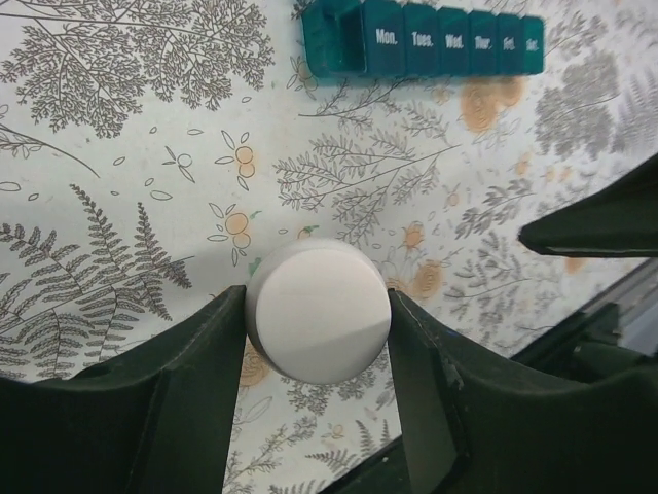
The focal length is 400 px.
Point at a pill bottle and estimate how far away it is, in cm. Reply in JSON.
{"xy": [319, 327], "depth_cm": 11.7}
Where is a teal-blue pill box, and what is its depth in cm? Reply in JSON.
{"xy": [422, 41], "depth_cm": 23.7}
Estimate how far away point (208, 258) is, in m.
0.212
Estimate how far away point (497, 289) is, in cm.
35.4
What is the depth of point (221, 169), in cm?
20.9
